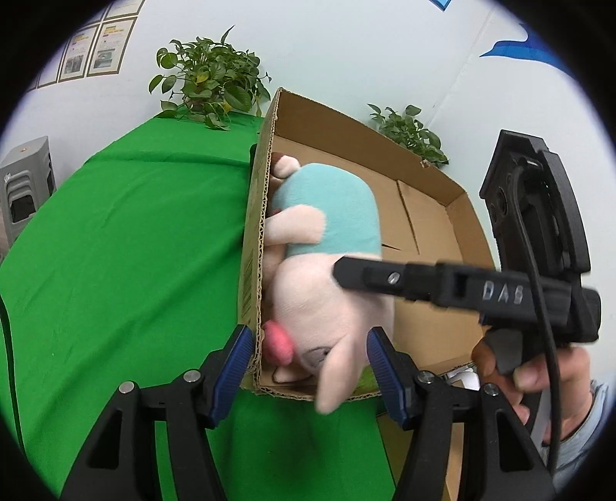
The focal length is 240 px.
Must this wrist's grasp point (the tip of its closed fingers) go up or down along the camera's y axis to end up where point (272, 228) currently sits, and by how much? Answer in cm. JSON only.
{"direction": "up", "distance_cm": 5.7}

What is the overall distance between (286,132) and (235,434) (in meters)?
0.351

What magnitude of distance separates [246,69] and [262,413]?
0.976 m

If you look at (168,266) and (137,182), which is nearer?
(168,266)

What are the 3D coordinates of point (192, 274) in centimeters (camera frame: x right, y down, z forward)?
(-11.8, 1.0, 21.8)

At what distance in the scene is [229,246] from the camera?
0.870 ft

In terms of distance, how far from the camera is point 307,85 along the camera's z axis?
0.873 meters

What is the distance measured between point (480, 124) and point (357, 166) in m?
0.983

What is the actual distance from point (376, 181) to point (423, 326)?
0.240m

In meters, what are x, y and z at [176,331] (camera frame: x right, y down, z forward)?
(-0.111, 0.056, 0.170)

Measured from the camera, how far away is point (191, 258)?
0.756ft

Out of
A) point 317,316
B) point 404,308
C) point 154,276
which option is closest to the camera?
point 317,316

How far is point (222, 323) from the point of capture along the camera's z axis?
197 mm

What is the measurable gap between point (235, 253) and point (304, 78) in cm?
103.0

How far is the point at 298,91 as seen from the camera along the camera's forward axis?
89.2cm

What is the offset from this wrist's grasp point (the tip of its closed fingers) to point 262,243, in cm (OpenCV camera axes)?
(-2.6, -4.7, 0.3)

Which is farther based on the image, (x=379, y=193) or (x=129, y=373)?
(x=379, y=193)

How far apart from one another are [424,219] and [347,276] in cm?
33.8

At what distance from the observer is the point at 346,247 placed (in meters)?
0.147

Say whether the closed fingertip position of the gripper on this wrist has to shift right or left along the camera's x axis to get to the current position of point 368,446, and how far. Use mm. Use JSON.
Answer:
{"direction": "right", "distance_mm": 53}

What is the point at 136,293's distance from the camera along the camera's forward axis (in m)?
0.173

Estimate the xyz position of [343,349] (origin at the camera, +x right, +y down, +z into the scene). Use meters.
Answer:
(0.018, 0.044, 0.117)

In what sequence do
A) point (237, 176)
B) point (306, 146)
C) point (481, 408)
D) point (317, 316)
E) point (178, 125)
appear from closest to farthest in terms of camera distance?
1. point (481, 408)
2. point (317, 316)
3. point (306, 146)
4. point (237, 176)
5. point (178, 125)

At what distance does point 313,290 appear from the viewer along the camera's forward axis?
127mm

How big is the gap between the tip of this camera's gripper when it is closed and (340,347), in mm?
23

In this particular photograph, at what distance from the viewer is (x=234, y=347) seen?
9.0 cm
